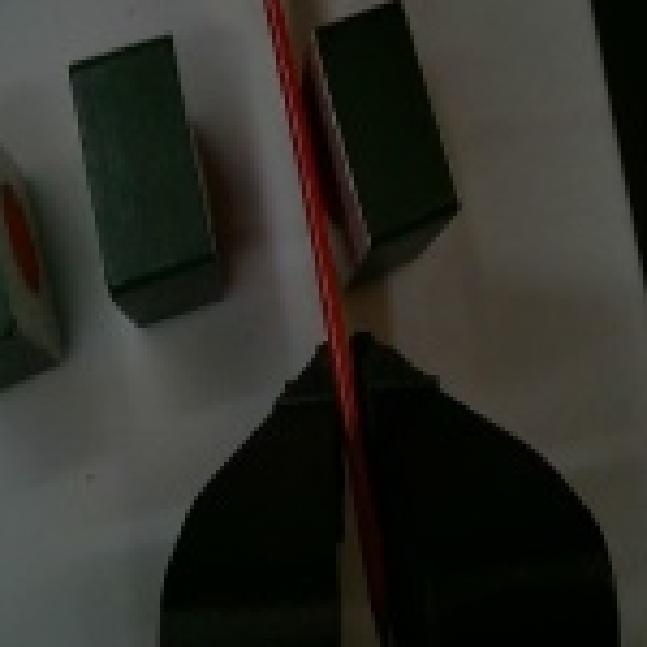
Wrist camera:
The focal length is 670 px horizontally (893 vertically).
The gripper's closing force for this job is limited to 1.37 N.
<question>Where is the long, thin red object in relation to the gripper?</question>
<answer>It is between the two dark jaws of the gripper.</answer>
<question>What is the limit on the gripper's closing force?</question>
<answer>1.37 N</answer>
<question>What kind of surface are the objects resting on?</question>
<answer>A plain white or pale surface</answer>
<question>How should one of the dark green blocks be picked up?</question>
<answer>Grip it gently by two opposite sides</answer>
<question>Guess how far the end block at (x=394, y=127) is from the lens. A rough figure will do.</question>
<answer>about 0.12 metres</answer>
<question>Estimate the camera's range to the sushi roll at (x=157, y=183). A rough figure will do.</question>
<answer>about 0.12 metres</answer>
